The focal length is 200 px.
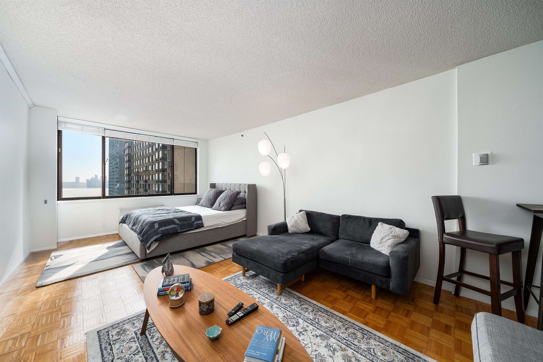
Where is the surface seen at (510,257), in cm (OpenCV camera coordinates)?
(240, 77, 203)

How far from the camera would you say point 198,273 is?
1.93 meters

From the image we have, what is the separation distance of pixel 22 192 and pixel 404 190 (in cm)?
567

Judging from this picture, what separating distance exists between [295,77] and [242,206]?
2903 mm

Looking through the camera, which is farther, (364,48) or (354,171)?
(354,171)

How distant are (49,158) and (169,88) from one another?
2.86 metres

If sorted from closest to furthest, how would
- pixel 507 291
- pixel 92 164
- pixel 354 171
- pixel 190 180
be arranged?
pixel 507 291
pixel 354 171
pixel 92 164
pixel 190 180

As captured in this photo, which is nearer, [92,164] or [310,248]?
[310,248]

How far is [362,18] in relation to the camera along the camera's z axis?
1.62 m

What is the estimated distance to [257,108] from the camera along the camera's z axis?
3547 mm

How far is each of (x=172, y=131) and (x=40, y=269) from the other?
11.5ft

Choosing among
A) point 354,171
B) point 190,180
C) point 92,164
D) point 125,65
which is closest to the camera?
point 125,65

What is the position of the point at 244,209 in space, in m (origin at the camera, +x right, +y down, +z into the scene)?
(-0.60, 0.64, 4.57)

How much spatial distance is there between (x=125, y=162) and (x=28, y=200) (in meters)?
1.90

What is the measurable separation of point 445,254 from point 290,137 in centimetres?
293

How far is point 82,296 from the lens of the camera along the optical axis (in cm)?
224

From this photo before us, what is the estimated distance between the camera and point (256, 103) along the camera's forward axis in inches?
131

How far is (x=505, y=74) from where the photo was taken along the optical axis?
2.03 m

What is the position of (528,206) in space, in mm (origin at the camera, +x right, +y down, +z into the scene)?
(2240, 221, 1761)

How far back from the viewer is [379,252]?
2305 mm

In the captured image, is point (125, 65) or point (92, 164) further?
point (92, 164)

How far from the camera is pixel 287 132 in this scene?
13.4 feet

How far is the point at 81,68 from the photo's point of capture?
233cm
